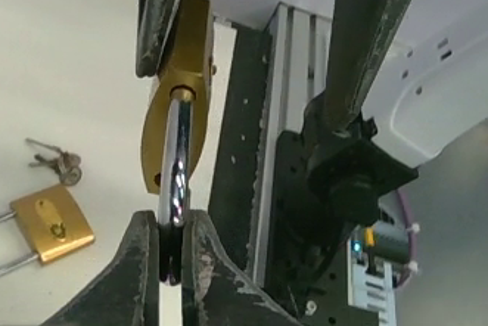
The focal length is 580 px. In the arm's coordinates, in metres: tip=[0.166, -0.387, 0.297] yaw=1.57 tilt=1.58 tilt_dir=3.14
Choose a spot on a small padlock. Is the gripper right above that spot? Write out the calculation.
Small padlock: pixel (52, 223)
Where the gripper would land: (172, 219)
Offset right in the picture ≈ -0.033 m
Offset up in the picture ≈ 0.154 m
Picture right, in the arm's axes = (cos(yaw), sin(yaw)) = (cos(1.57), sin(1.57)) = (0.001, 1.000)
Picture up, in the arm's axes = (-sin(yaw), cos(yaw)) = (-1.000, 0.001)
Move = offset right · picture right + offset up · picture up = -0.033 · (0.001, 1.000) + 0.154 · (-1.000, 0.001) = (-0.154, -0.033) m
Target = tip + move = (0.166, -0.387) + (-0.154, -0.033) = (0.012, -0.420) m
Length of the move = √((-0.154)² + (-0.033)²) = 0.157 m
Lined up (within 0.02 m)? 0.157 ≥ 0.02, so no
